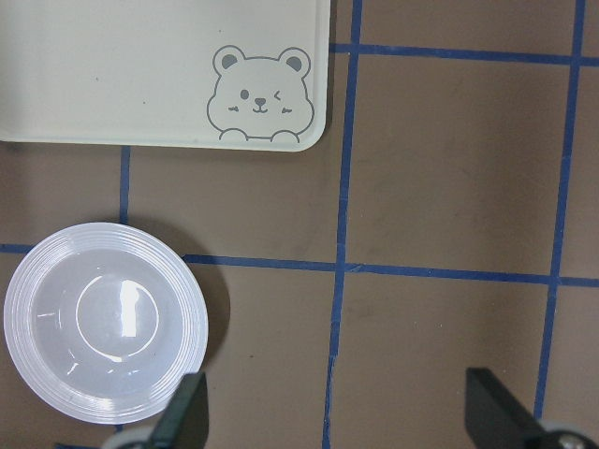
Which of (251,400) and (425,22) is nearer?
(425,22)

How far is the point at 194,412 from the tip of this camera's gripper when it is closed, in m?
0.05

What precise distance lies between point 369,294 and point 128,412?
0.973ft

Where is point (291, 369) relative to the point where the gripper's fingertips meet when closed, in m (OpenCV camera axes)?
(-0.023, 0.110, 0.341)

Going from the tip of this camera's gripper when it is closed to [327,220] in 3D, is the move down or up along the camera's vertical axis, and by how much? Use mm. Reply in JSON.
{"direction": "up", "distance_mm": 62}

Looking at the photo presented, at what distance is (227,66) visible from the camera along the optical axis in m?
0.47

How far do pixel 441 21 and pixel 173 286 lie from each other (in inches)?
15.87

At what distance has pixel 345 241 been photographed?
0.49 m

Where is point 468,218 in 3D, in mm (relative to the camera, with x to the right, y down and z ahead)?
(185, -7, 482)

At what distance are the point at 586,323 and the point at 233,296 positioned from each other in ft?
1.31

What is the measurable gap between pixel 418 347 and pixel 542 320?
0.466 feet

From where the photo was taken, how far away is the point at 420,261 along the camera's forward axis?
48.7cm

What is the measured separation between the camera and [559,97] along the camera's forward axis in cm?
46.8

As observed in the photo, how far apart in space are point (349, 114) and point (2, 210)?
0.41 m

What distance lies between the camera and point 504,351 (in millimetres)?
494

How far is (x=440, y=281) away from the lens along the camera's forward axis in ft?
1.60

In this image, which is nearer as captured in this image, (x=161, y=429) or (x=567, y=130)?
(x=161, y=429)

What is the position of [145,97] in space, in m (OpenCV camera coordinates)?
(-0.170, -0.138, 0.474)

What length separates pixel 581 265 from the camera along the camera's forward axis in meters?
0.48

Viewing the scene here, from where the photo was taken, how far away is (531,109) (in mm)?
470

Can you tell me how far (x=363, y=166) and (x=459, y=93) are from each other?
0.421 ft

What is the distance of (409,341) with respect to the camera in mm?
496

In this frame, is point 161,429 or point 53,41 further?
point 53,41

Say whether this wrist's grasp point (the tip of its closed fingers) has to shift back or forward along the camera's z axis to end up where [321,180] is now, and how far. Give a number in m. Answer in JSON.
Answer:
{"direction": "forward", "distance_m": 0.321}

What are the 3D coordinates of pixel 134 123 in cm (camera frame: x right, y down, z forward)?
(-18.3, -11.0, 47.7)
